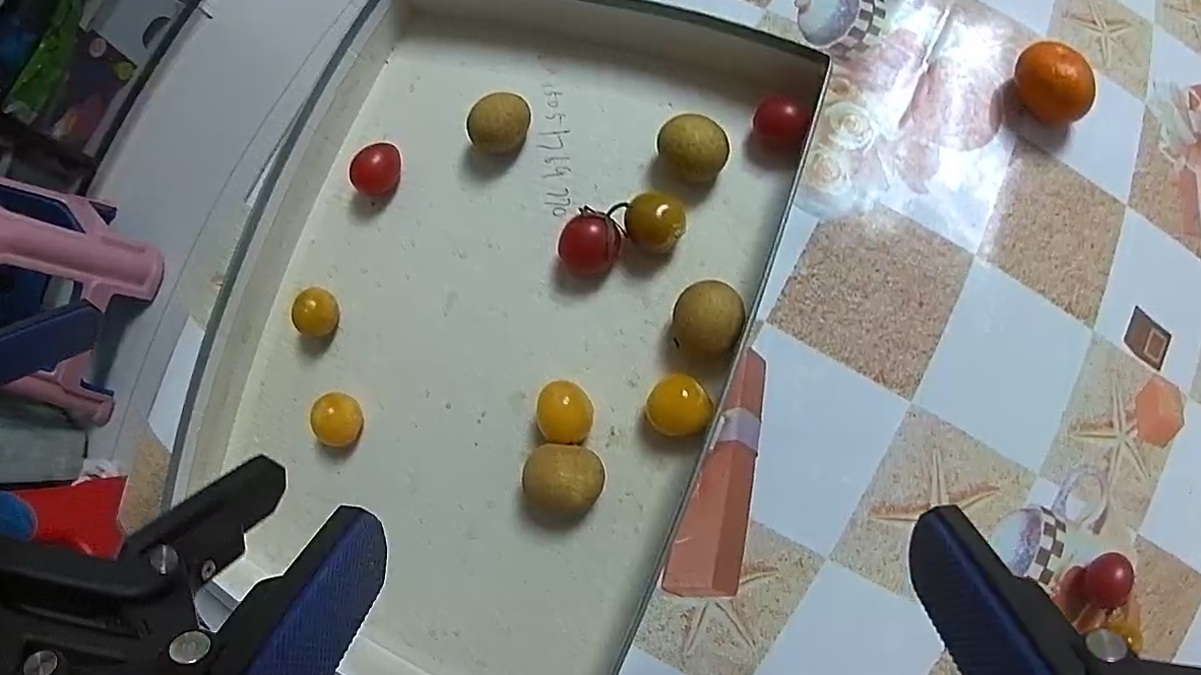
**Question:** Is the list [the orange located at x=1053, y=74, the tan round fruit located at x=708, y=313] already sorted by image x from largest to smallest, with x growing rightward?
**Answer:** yes

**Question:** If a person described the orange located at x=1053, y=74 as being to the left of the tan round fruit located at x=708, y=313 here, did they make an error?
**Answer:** yes

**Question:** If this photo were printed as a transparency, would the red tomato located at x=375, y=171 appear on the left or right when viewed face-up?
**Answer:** left

